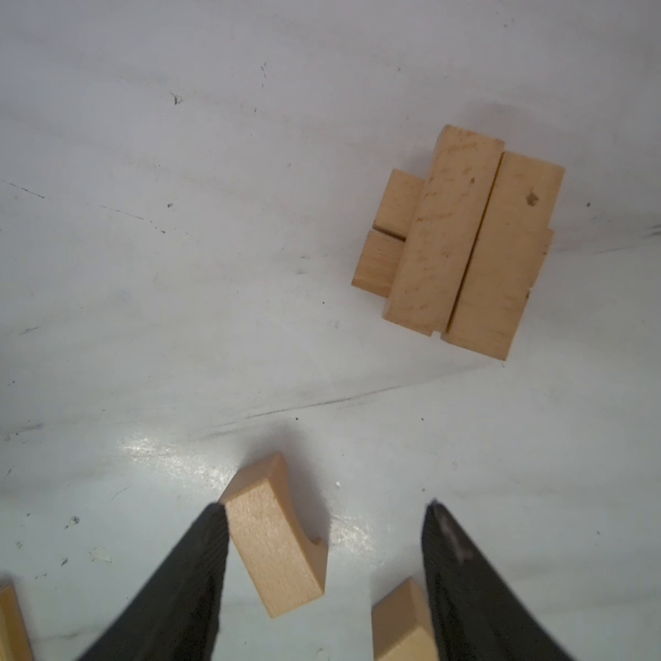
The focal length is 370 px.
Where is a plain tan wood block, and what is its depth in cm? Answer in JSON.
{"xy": [286, 561], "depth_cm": 17.4}
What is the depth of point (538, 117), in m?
0.185
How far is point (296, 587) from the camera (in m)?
0.175
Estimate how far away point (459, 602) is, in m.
0.071
